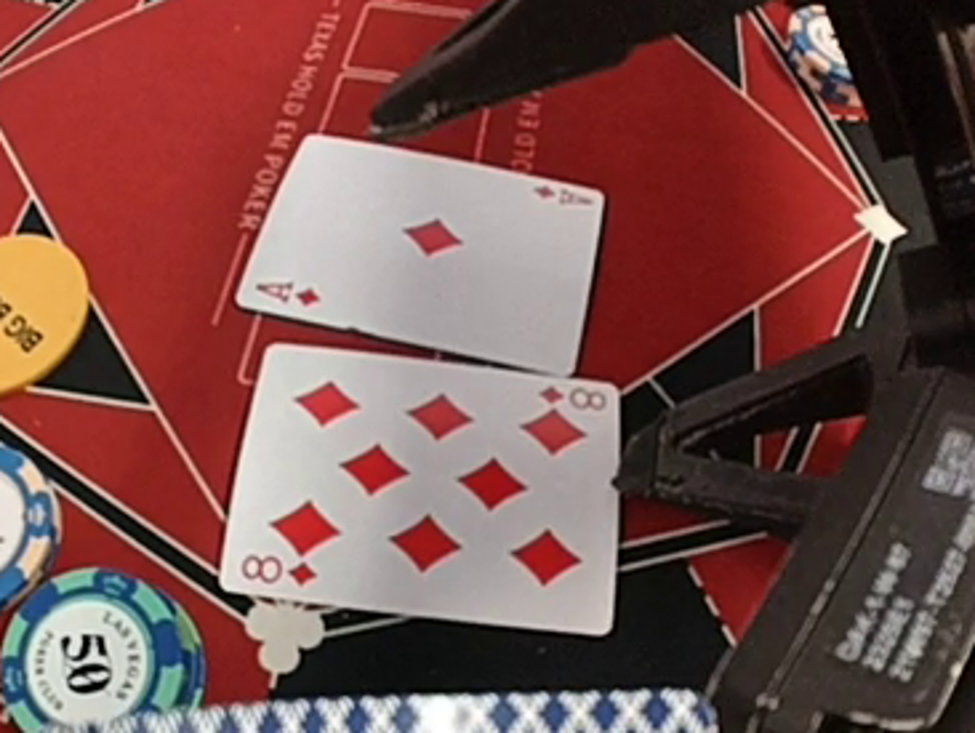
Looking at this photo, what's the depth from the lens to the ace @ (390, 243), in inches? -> ~8.7 in
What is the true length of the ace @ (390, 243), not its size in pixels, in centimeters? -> ~8.5 cm
